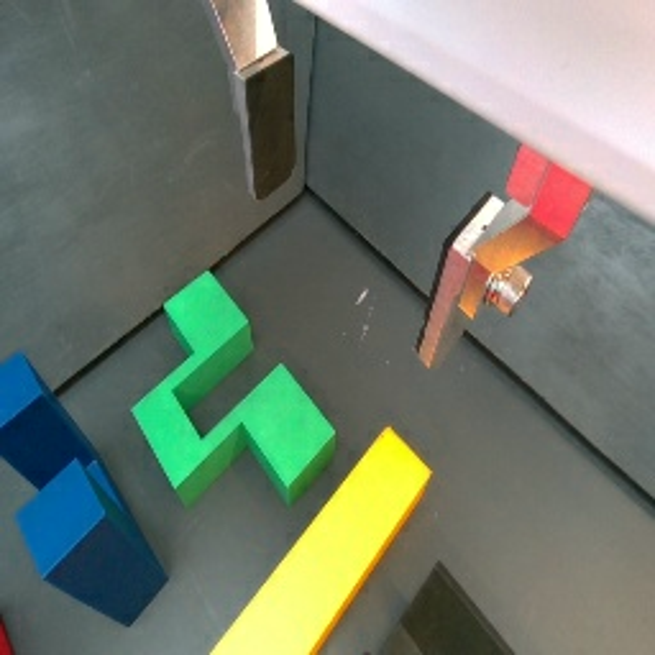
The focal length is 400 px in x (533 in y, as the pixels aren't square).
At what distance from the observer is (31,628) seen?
0.817 ft

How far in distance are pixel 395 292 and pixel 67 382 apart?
0.953ft

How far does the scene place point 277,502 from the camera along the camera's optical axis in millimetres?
286

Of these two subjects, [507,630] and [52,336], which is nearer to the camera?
[507,630]

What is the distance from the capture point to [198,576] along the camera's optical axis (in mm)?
263

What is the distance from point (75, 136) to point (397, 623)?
0.358 m

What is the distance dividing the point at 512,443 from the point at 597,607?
91 millimetres

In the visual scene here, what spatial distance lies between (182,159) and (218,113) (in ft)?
0.165

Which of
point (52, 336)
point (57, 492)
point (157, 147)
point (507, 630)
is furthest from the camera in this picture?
point (157, 147)

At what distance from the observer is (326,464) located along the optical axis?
296 millimetres

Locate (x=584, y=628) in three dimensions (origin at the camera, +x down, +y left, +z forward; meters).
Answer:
(0.141, -0.167, 0.251)

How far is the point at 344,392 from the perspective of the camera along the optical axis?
12.92 inches

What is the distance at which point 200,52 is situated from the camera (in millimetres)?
367

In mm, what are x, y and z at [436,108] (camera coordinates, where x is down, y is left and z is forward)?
(-132, -92, 315)

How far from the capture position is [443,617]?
0.230 metres

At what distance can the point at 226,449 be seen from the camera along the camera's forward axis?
0.932 feet

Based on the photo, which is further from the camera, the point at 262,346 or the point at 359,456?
the point at 262,346

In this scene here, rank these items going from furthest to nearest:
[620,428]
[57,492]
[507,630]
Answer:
[620,428] → [507,630] → [57,492]

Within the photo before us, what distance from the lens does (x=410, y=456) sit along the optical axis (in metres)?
0.263

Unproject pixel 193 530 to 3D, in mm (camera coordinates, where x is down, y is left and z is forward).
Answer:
(104, 88, 277)

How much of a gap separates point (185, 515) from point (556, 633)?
0.819 ft

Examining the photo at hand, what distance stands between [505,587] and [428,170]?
24.5 cm

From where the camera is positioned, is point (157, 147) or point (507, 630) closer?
point (507, 630)
